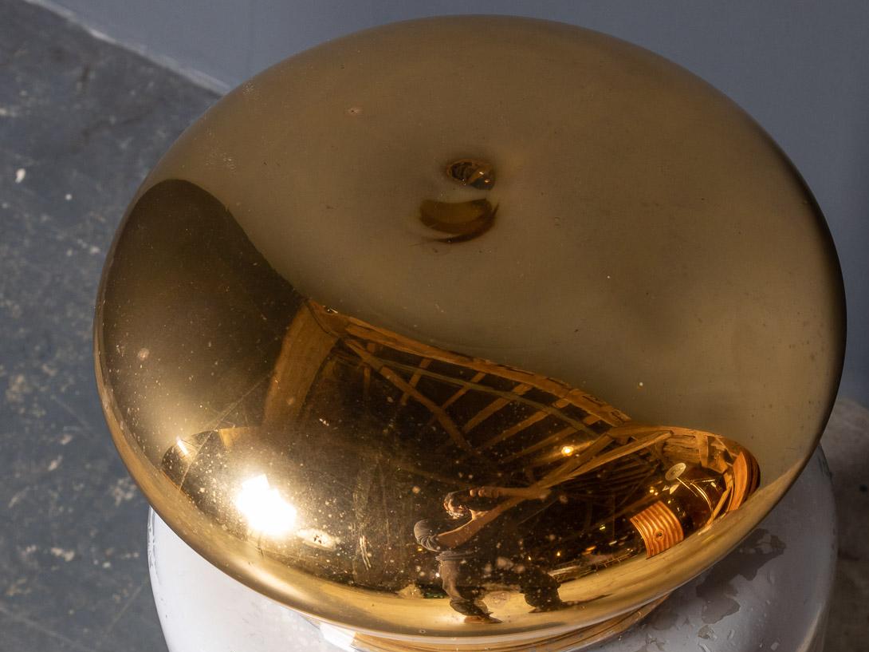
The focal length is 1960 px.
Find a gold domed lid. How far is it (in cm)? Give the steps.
Position in the image: (469, 333)
Endpoints: (96, 356), (842, 310)
Size in the image = √((842 - 96)² + (356 - 310)²) = 747 px
Actual size ≈ 27.0 cm
Depth = focal length × actual size / size in the image = 1960 × 27.0 / 747 = 70.8 cm
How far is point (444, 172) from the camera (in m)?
0.72
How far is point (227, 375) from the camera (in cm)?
70.3
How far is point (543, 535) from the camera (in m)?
0.69
